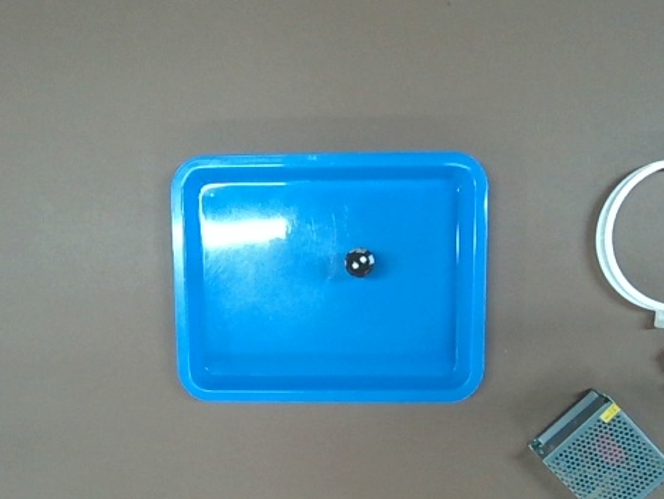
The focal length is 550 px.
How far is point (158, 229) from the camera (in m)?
0.612
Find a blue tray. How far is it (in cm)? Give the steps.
Pixel: (281, 323)
Edge pixels: (175, 277), (485, 277)
Size in pixels = 485 - 175 = 310 px
True size ~ 33.3 cm
Distance from the camera = focal length * true size / size in pixels = 550 * 33.3 / 310 = 59.1 cm
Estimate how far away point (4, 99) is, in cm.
59.8
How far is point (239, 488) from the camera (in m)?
0.649
